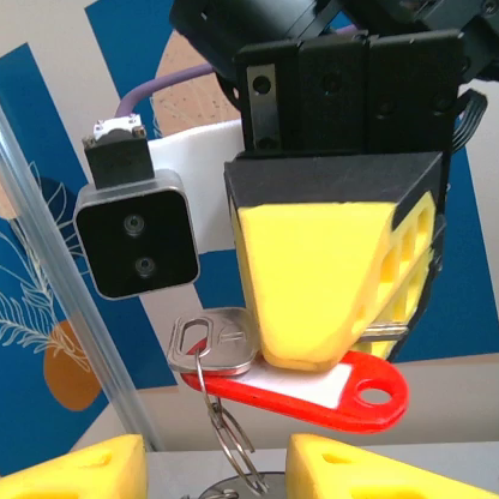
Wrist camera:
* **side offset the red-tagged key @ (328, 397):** 22 millimetres right
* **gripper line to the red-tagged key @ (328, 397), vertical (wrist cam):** 12 millimetres up
